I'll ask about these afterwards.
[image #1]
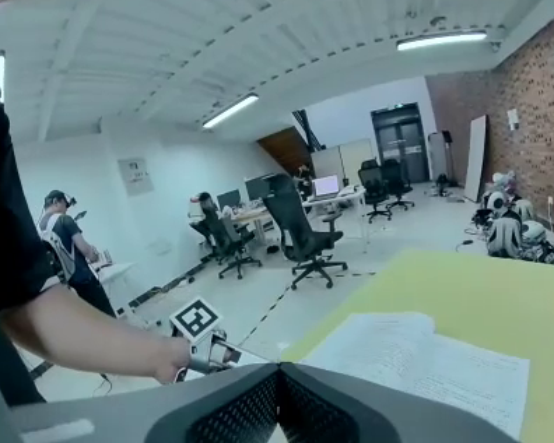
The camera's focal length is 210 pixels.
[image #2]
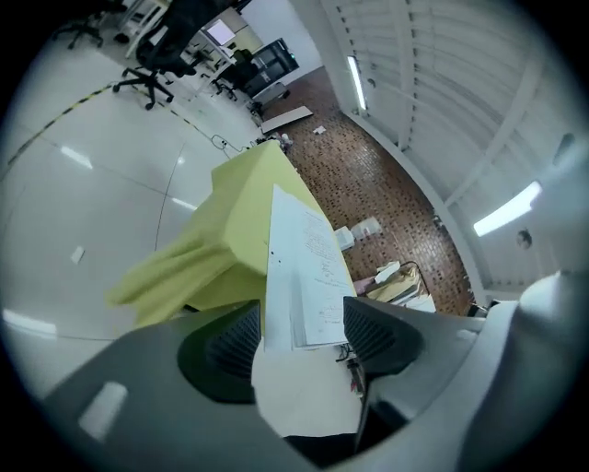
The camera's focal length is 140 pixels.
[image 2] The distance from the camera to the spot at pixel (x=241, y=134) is 7.5 feet.
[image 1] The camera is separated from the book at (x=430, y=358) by 0.7 feet.
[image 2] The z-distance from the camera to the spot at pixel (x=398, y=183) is 7.5 feet.
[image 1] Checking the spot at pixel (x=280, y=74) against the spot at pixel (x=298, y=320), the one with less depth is the spot at pixel (x=298, y=320).
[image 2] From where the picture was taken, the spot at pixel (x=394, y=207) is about 7.3 feet away.
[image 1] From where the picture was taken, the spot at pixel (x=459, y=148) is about 15.2 feet away.
